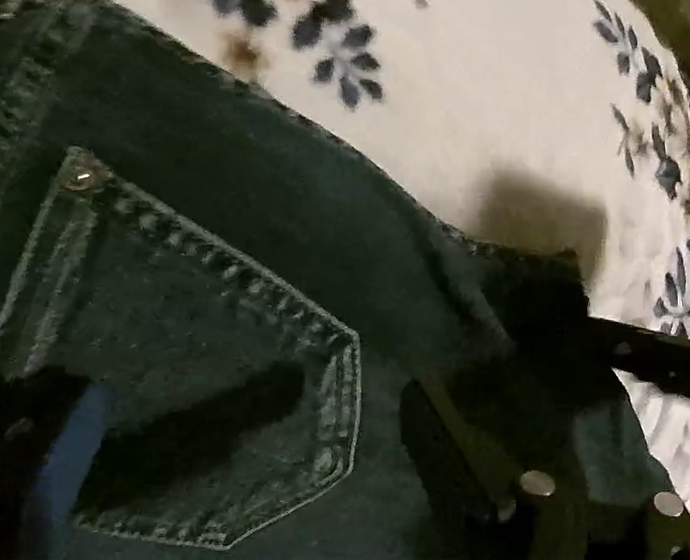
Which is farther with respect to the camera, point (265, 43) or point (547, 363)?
point (547, 363)

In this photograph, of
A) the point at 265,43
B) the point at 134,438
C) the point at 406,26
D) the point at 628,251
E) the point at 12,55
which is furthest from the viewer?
the point at 628,251

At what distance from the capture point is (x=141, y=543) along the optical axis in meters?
0.14

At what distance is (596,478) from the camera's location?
0.23 metres

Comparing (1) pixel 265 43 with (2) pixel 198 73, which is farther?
(1) pixel 265 43

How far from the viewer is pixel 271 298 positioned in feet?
0.47

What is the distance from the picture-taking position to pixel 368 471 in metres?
0.17

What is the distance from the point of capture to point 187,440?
138mm

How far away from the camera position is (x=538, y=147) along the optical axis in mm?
219

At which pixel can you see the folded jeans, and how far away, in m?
[117, 284], 0.121 m

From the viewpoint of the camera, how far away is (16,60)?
0.320 feet

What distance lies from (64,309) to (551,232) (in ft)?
0.68

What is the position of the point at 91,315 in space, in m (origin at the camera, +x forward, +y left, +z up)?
(0.119, 0.067, -0.010)

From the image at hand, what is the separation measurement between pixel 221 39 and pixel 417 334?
12.4 centimetres

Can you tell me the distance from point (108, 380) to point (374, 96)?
13.7cm

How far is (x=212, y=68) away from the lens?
0.412 feet

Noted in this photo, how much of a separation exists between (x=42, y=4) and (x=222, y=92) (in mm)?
59

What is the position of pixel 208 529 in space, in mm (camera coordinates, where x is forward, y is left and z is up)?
(145, 42, -85)
